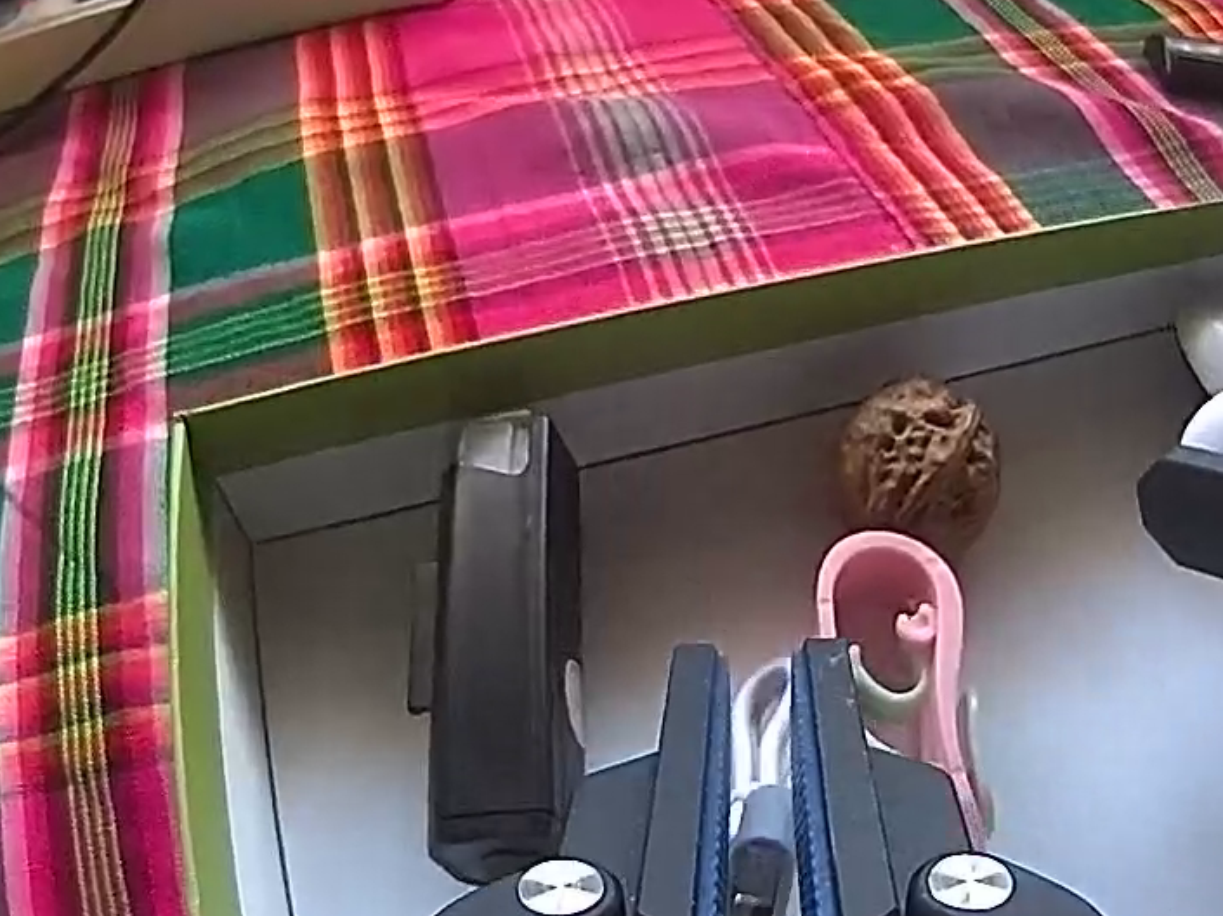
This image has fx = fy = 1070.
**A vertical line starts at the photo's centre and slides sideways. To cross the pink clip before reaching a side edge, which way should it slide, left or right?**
right

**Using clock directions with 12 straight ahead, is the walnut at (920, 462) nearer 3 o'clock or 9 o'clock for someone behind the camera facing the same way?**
3 o'clock

